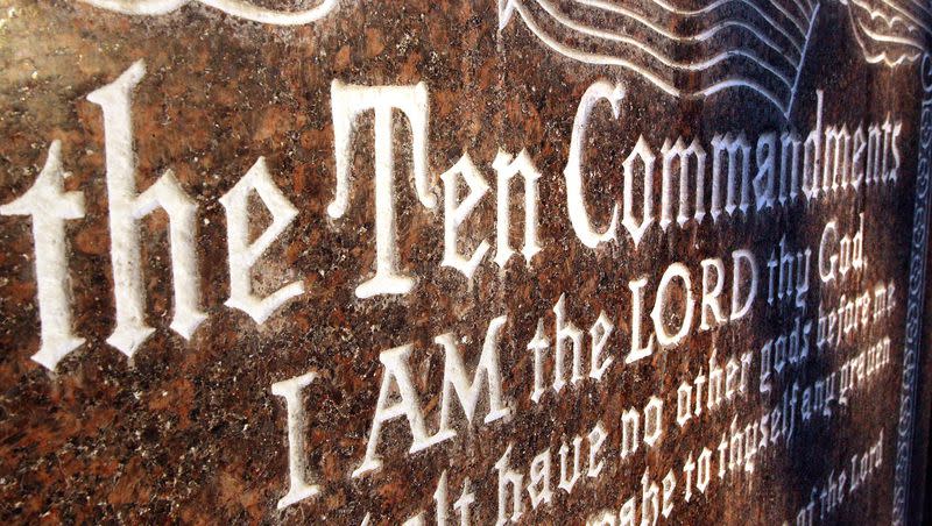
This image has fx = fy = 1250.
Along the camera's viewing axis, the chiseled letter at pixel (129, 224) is thirteen inches out.
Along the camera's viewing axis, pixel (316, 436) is fifteen inches out.
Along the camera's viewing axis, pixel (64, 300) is thirteen inches out.
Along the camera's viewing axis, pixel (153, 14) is thirteen inches out.
